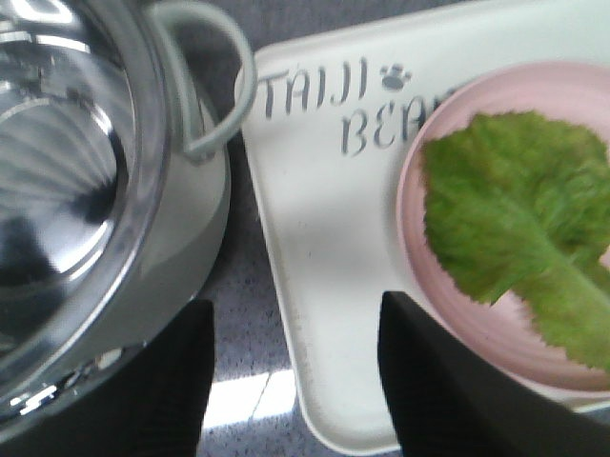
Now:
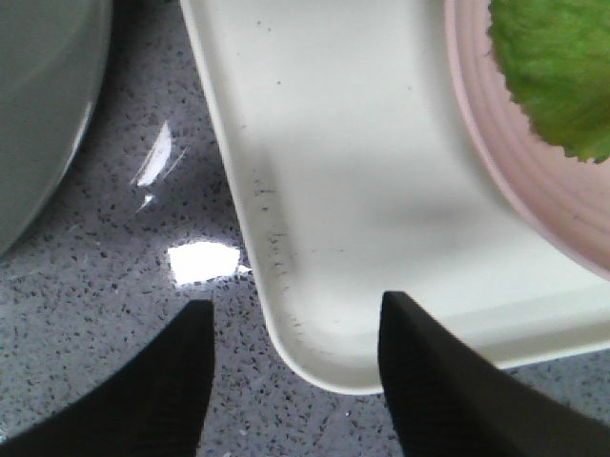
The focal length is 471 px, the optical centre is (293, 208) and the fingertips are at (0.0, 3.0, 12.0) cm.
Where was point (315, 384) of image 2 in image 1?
[331, 447]
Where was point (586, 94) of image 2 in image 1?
[481, 267]
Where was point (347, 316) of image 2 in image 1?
[350, 401]
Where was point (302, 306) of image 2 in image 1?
[322, 394]
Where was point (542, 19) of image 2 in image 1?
[453, 227]
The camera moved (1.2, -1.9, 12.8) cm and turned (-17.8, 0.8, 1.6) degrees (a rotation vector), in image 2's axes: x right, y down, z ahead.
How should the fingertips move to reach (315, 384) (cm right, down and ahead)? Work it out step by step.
Match in image 1: (331, 447)
Lens distortion: small
With the camera's turn undone = (331, 447) rotated by (17.8, -0.8, -1.6) degrees = (325, 282)
Shift in y = 282 - 384 = -102 px
Pixels from centre = 282 - 208 = 74 px
Depth = (focal length * move down - pixels from centre * move ahead) / shift = (471 * (-1.9) - 74 * 12.8) / (-102) = (-894.9 - 947.2) / (-102) = -1842.1 / (-102) = 18.1 cm
Right of the camera = (x - centre x) * depth / focal length = (315 - 293) * 18.1 / 471 = 0.8 cm
Down from the camera = (y - centre y) * depth / focal length = (384 - 208) * 18.1 / 471 = 6.8 cm
Offset = (right, down, depth) - fingertips = (0.8, 6.8, 18.1) - (0.0, 3.0, 12.0) = (0.8, 3.8, 6.1) cm
Between the fingers? no
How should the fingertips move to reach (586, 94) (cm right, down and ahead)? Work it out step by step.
Match in image 1: (481, 267)
Lens distortion: small
With the camera's turn undone = (481, 267) rotated by (17.8, -0.8, -1.6) degrees = (475, 114)
Shift in x = 475 - 586 = -111 px
Pixels from centre = 475 - 293 = 182 px
Depth = (focal length * move right - pixels from centre * move ahead) / shift = (471 * 1.2 - 182 * 12.8) / (-111) = (565.2 - 2329.6) / (-111) = -1764.4 / (-111) = 15.9 cm
Right of the camera = (x - centre x) * depth / focal length = (586 - 293) * 15.9 / 471 = 9.9 cm
Down from the camera = (y - centre y) * depth / focal length = (94 - 208) * 15.9 / 471 = -3.8 cm
Offset = (right, down, depth) - fingertips = (9.9, -3.8, 15.9) - (0.0, 3.0, 12.0) = (9.9, -6.8, 3.9) cm
Between the fingers? no
